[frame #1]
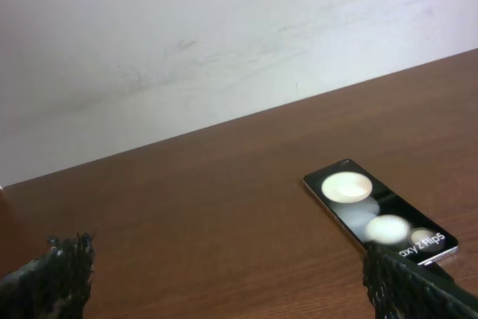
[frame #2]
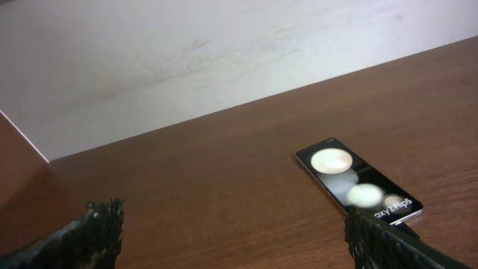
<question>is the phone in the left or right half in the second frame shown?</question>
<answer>right</answer>
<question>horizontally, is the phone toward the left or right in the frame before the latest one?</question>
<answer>right</answer>
